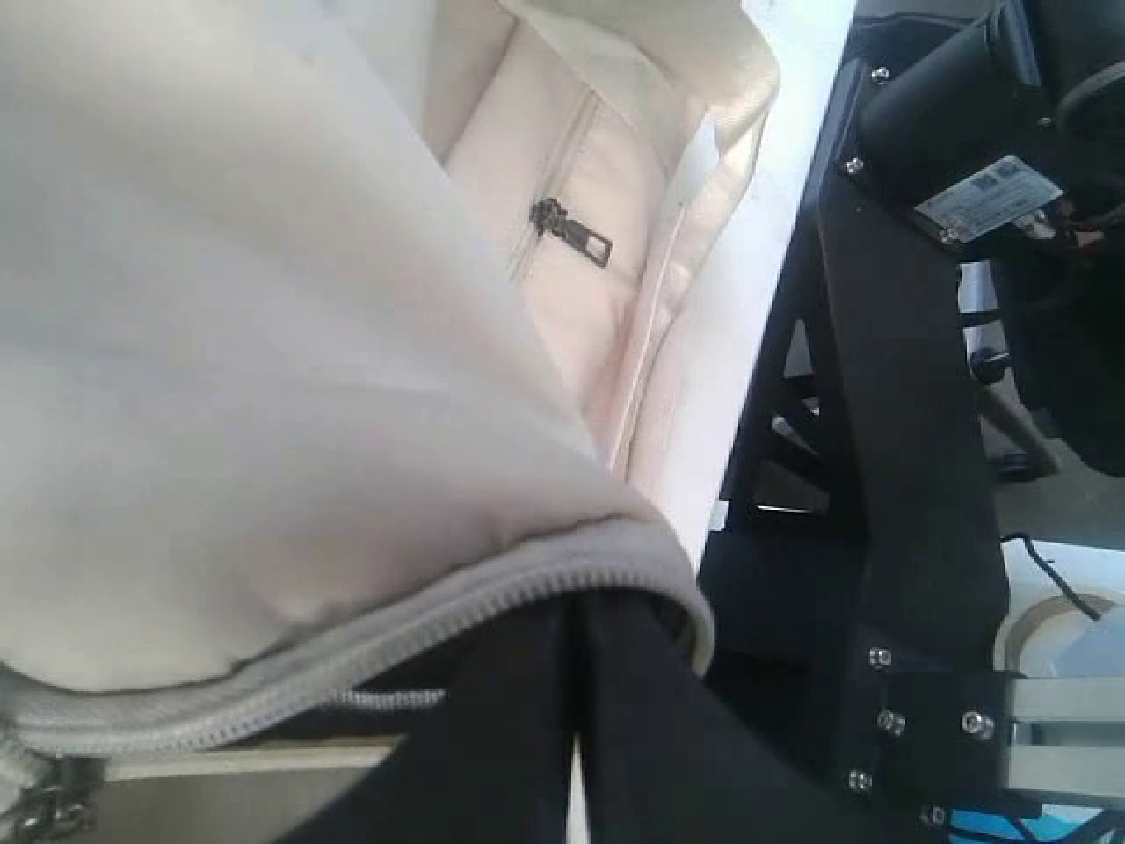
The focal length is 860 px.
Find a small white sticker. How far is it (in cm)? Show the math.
Pixel: (974, 190)
Opposite edges: (929, 233), (1040, 172)
Size in the image = √((1040 - 929)² + (233 - 172)²) = 127 px
Physical size ≈ 6.5 cm
Depth = focal length × physical size / size in the image = 860 × 6.5 / 127 = 44.0 cm
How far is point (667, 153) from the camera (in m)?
0.322
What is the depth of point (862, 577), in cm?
52.7
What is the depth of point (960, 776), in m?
0.332
